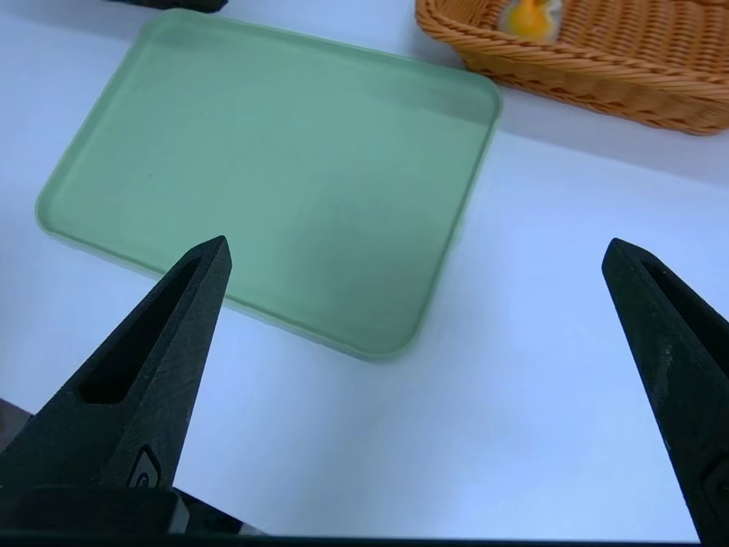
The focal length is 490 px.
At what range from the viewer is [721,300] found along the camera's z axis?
0.356m

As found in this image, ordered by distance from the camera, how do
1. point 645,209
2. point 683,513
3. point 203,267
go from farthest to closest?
point 645,209 → point 683,513 → point 203,267

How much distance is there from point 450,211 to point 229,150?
0.215m

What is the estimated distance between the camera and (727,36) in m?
0.412

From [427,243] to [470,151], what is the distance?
93 millimetres

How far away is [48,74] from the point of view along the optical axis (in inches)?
21.01

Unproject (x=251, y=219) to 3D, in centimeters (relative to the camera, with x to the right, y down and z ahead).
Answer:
(-9.9, -4.7, 43.6)

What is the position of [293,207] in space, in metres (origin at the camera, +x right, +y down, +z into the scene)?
(-0.062, -0.057, 0.433)

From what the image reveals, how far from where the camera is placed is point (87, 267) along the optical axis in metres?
0.447

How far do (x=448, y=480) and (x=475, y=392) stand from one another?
65 mm

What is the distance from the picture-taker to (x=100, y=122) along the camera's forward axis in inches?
19.61

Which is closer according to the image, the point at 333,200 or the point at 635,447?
the point at 635,447

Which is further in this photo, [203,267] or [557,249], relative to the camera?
[557,249]

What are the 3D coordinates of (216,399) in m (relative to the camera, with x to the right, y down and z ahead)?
(-0.117, 0.099, 0.389)

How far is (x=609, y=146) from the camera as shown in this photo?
1.344 feet

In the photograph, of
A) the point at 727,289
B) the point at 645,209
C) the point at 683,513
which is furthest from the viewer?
the point at 645,209

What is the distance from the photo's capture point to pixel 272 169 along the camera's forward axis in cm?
44.9

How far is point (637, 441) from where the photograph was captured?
1.094 ft

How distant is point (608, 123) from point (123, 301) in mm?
446

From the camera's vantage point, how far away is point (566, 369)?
357 millimetres

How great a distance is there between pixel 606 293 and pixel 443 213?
140 mm

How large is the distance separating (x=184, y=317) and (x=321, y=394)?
299mm

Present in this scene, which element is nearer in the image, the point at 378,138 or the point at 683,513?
the point at 683,513
